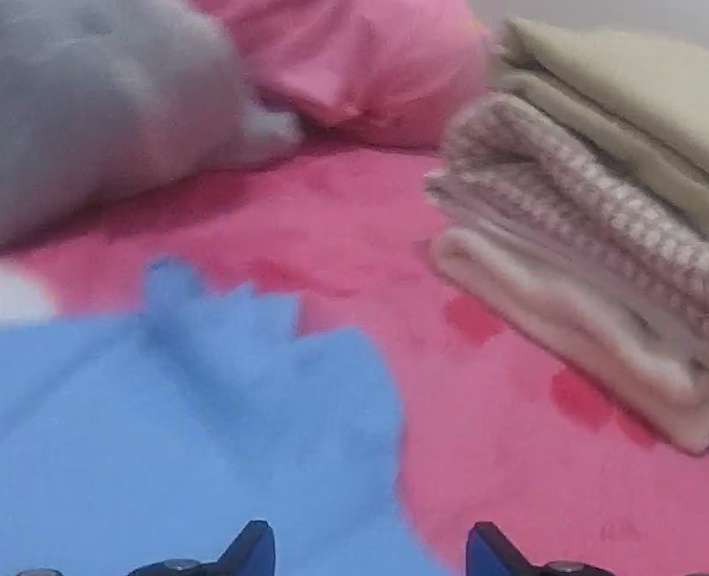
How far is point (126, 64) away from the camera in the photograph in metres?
0.38

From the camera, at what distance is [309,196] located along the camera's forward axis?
519mm

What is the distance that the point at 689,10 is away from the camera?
1.18 meters

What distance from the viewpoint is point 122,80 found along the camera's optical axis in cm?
37.7

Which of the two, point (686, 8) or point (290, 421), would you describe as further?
point (686, 8)

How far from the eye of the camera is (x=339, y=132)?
0.64 m

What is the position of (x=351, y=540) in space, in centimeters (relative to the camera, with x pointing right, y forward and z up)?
(-0.1, 22.8, -9.3)

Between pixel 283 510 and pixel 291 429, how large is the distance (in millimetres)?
45

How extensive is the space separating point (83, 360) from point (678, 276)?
29.8cm

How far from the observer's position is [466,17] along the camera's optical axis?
2.098 ft

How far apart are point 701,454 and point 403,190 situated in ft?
1.11

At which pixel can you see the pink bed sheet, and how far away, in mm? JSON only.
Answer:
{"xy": [538, 469], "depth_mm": 286}

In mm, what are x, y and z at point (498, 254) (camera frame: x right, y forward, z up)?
(91, 406, 22)

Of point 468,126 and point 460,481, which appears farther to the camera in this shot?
point 468,126

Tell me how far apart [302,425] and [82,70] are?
0.838 ft

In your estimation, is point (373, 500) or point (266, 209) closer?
point (373, 500)

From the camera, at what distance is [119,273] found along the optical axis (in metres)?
0.38

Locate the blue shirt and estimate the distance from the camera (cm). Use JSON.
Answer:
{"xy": [18, 452], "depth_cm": 24.3}

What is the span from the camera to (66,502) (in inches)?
8.83
